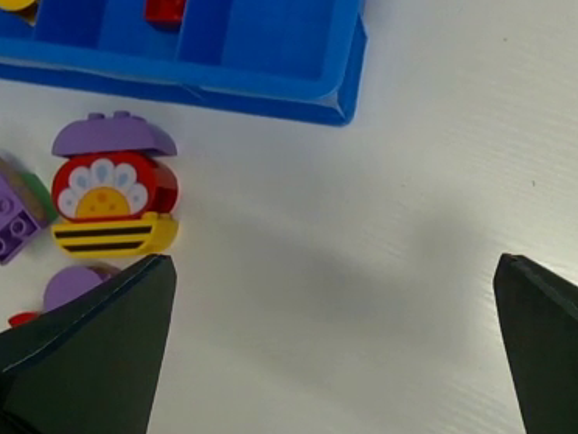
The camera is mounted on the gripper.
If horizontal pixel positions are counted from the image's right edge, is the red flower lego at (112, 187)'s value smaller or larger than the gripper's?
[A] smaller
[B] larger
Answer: B
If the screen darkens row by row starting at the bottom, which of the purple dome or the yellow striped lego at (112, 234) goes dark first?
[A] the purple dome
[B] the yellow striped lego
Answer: B
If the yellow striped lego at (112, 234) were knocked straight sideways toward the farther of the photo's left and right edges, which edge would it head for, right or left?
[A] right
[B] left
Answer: A
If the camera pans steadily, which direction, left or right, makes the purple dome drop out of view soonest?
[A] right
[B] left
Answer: A
